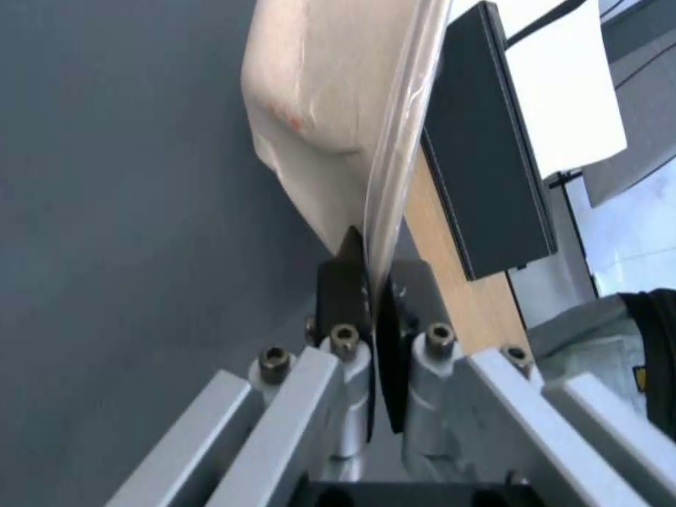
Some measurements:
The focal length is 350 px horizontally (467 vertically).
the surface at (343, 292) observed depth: 11.1 cm
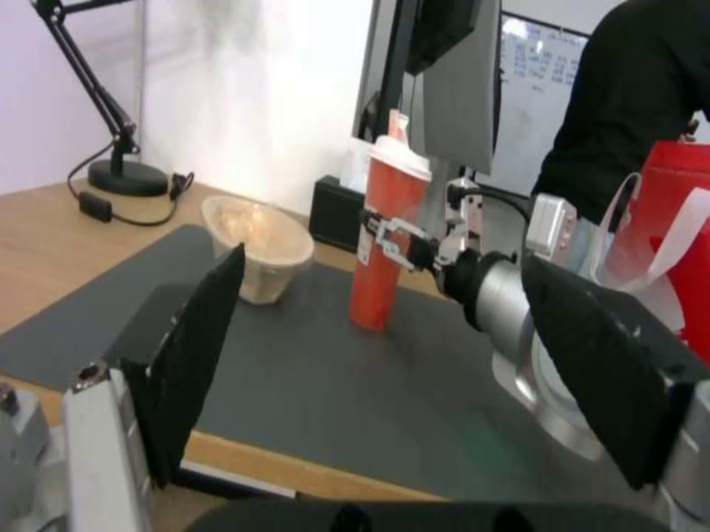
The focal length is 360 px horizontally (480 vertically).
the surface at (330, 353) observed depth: 42.8 cm
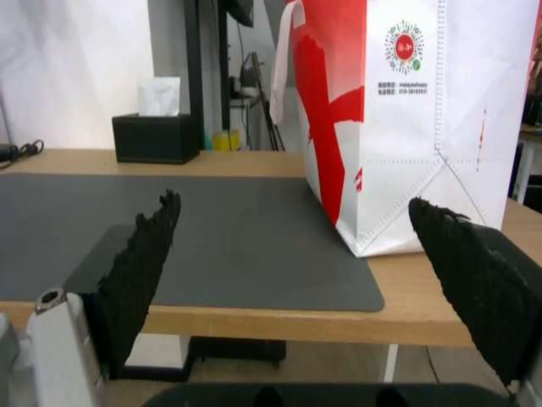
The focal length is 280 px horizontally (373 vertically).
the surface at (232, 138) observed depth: 113.3 cm
